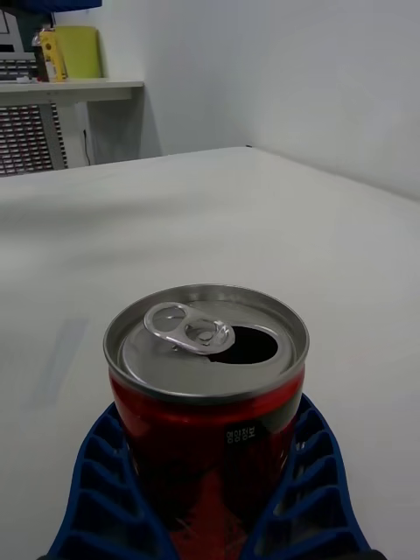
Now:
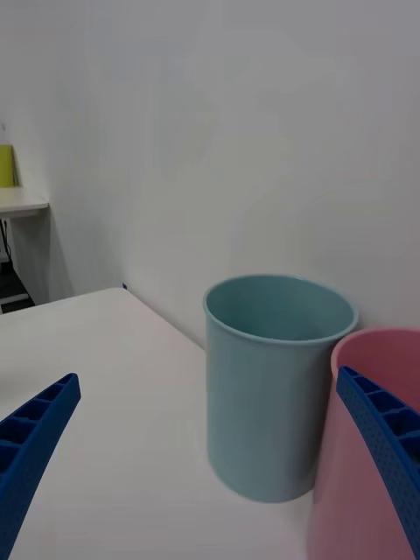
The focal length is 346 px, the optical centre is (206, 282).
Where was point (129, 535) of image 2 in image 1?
[402, 332]
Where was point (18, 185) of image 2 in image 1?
[104, 76]
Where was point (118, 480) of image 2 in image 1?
[349, 284]
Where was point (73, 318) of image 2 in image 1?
[206, 164]
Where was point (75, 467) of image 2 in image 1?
[283, 269]
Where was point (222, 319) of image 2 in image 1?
out of view
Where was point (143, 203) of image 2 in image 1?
[301, 11]
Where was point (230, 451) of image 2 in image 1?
out of view
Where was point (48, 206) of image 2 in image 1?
[143, 85]
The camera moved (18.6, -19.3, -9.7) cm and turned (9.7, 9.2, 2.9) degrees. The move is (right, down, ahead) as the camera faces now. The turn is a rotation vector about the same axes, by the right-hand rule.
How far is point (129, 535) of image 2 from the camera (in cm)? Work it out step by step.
In image 1: (402, 332)
Lens distortion: too large to triangulate
Estimated depth ≈ 35.7 cm
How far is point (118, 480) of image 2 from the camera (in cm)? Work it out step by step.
In image 1: (349, 284)
Lens distortion: small
Without the rotation = (349, 284) rotated by (-9.7, -9.2, -2.9) degrees = (290, 336)
Disparity in x = 290 − 118 = 172 px
Pixels from centre = 290 − 206 = 84 px
Depth = (focal length × move right − pixels from centre × move ahead) / disparity = (346 × 18.6 − 84 × (-9.7)) / 172 = (6435.6 − (-814.8)) / 172 = 7250.4 / 172 = 42.2 cm
